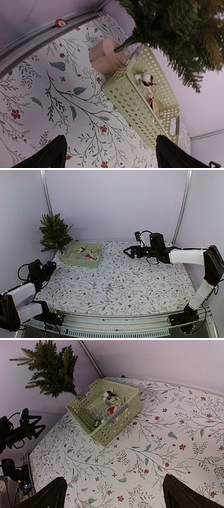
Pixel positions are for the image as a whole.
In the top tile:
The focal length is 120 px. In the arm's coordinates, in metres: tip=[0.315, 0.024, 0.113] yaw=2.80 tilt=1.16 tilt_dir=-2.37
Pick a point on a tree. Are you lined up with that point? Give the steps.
Tree: pixel (175, 31)
Where the gripper would land if lowered straight down: (61, 140)
Error right in the picture ≈ 0.039 m
Error up in the picture ≈ 0.120 m
Picture right, in the arm's axes = (cos(yaw), sin(yaw)) = (cos(2.80), sin(2.80)) = (-0.942, 0.335)
Picture up, in the arm's axes = (-sin(yaw), cos(yaw)) = (-0.335, -0.942)
Move = error right · picture right + error up · picture up = 0.039 · (-0.942, 0.335) + 0.120 · (-0.335, -0.942) = (-0.077, -0.100) m
Target = tip + move = (0.315, 0.024) + (-0.077, -0.100) = (0.238, -0.076) m
Length of the move = √((-0.077)² + (-0.100)²) = 0.126 m
Lined up (within 0.02 m)? 0.126 ≥ 0.02, so no
